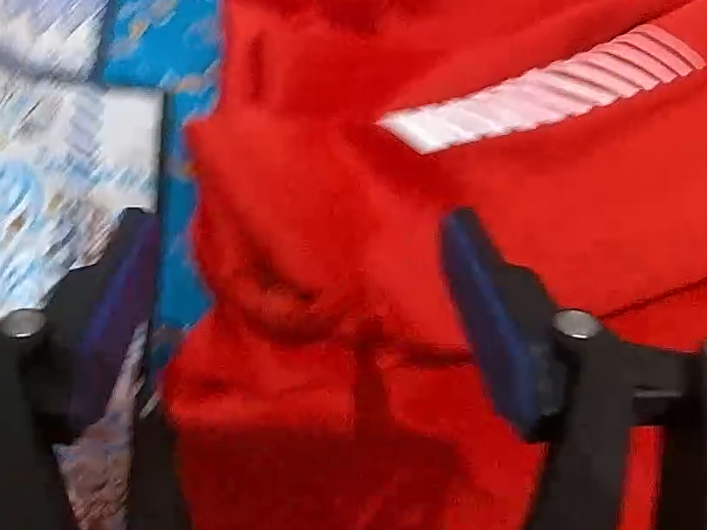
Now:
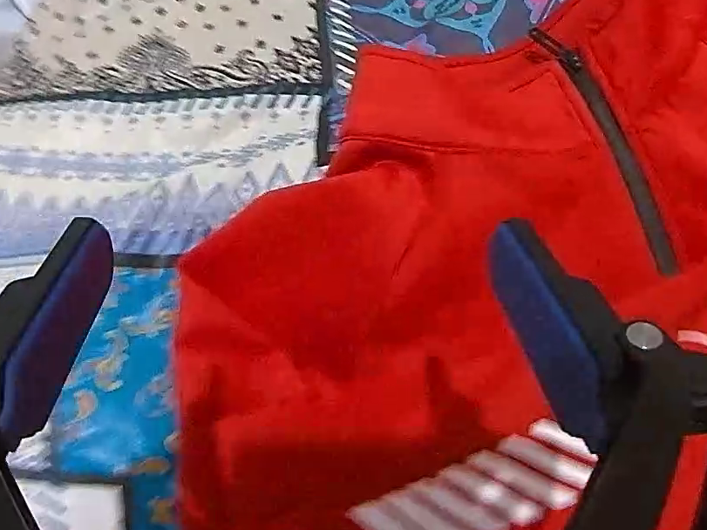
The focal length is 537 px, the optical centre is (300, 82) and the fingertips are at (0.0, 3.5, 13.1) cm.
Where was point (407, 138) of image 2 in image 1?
out of view
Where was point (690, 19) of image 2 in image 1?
out of view
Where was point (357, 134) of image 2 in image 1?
out of view
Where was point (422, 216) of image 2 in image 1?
out of view
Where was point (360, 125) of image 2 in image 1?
out of view
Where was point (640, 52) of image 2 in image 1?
out of view
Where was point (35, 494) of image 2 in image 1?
[73, 96]
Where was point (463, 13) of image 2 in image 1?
out of view
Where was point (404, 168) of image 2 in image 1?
out of view
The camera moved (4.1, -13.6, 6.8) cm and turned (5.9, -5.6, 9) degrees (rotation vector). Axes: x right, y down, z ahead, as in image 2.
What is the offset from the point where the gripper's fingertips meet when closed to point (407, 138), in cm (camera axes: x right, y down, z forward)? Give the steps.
Match in image 1: out of view, so can't triangulate
Depth by eye ~ 23.6 cm
Right of the camera = (x - centre x) * depth / focal length = (407 - 300) * 23.6 / 537 = 4.7 cm
Down from the camera = (y - centre y) * depth / focal length = (138 - 82) * 23.6 / 537 = 2.5 cm
Offset = (right, down, depth) - fingertips = (4.7, 2.5, 23.6) - (0.0, 3.5, 13.1) = (4.7, -1.0, 10.5) cm
Would the fingertips close on that exact spot? no
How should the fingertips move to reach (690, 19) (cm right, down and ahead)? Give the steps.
Match in image 1: out of view, so can't triangulate
Depth by eye ~ 23.0 cm
Right of the camera ~ 20.9 cm
Down from the camera ~ -3.4 cm
Offset = (right, down, depth) - fingertips = (20.9, -3.4, 23.0) - (0.0, 3.5, 13.1) = (20.9, -6.9, 9.9) cm
Would the fingertips close on that exact spot? no
